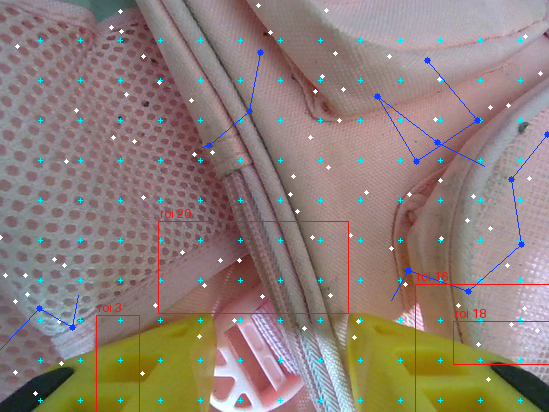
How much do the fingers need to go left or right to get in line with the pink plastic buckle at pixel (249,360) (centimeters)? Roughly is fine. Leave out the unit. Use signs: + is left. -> +1
